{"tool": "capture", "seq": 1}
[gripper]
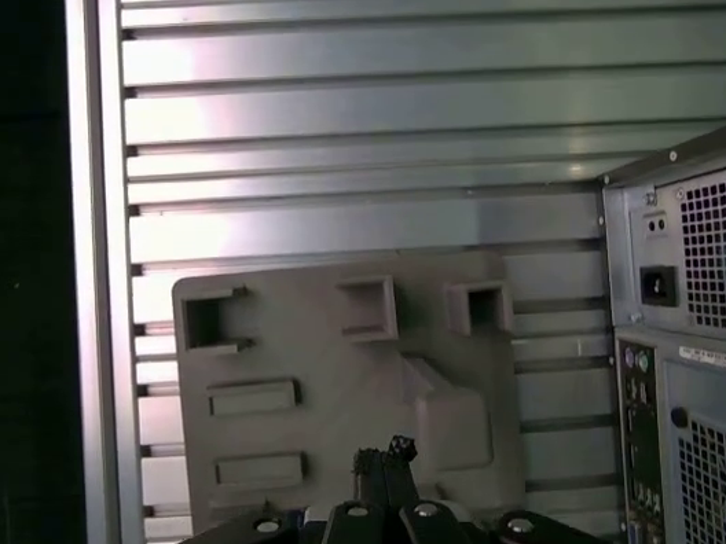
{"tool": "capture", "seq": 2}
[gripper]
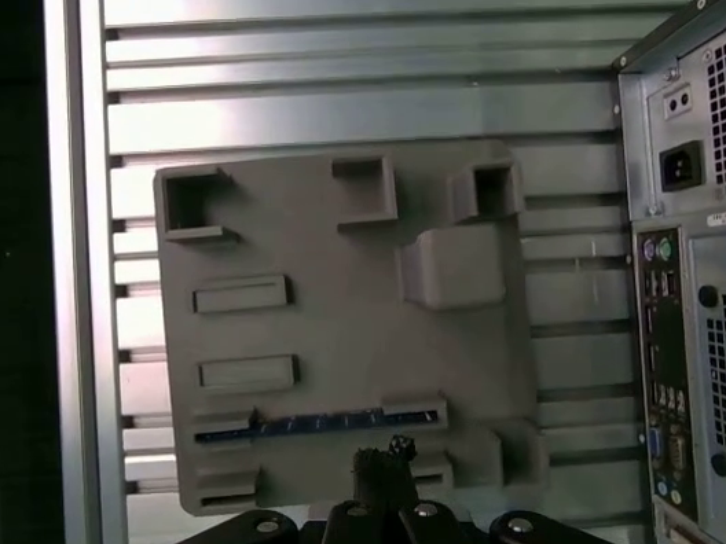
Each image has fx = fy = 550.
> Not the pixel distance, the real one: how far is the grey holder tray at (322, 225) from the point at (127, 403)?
15.9 cm
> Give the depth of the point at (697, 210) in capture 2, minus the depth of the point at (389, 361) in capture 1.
-8.4 cm
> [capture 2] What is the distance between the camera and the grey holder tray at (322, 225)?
32.5 cm
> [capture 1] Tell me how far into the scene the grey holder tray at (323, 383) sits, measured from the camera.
35.3 cm
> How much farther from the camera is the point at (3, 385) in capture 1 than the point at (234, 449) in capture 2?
80.3 cm
